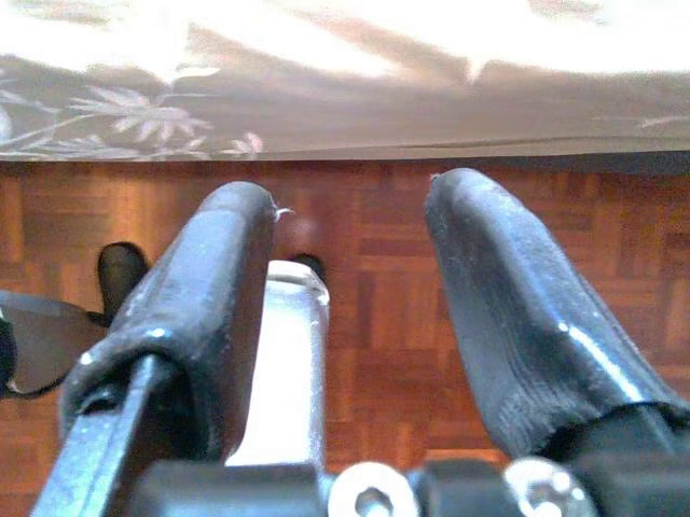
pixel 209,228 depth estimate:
70 mm
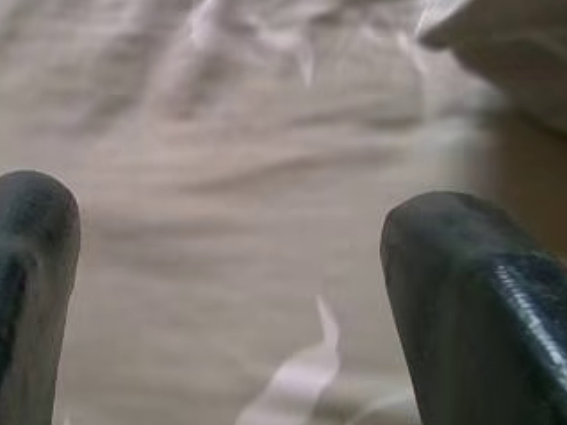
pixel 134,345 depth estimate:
271 mm
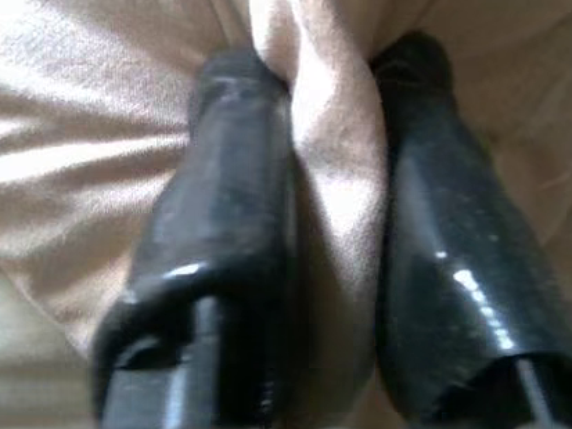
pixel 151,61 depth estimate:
89 mm
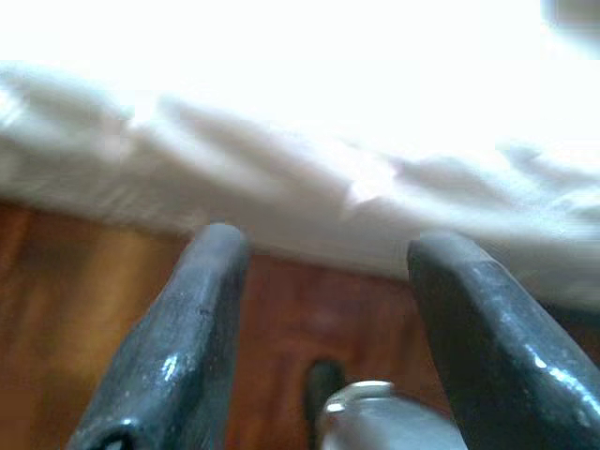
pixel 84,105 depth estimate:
249 mm
